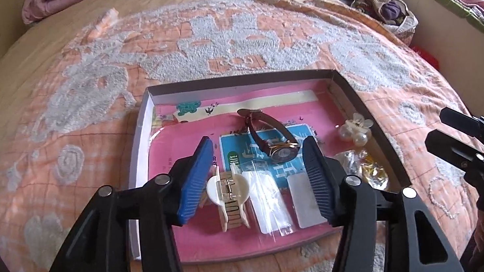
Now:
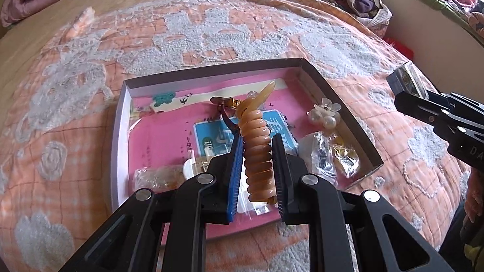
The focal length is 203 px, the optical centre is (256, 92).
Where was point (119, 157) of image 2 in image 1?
[138, 168]
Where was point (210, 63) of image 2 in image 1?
[237, 72]
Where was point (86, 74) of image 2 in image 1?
[107, 77]
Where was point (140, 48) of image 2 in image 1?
[164, 53]
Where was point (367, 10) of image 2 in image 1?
[394, 17]
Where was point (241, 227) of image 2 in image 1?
[263, 248]
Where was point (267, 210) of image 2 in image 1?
[291, 231]
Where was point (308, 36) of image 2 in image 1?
[338, 45]
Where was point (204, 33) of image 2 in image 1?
[231, 39]
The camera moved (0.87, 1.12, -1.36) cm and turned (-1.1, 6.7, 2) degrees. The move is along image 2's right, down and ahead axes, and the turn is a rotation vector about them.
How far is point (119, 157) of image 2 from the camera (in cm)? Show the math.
Match in image 1: (138, 168)
Lens distortion: too large to triangulate
Depth by eye ≈ 18.5 cm
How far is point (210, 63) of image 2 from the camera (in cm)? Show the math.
Match in image 1: (237, 72)
Lens distortion: small
Corrected for the turn = (237, 72) rotated by (1.1, -6.7, -2) degrees = (212, 69)
Disparity in y = 69 - 63 = 6 px, too small to triangulate
Depth by eye ≈ 36.2 cm
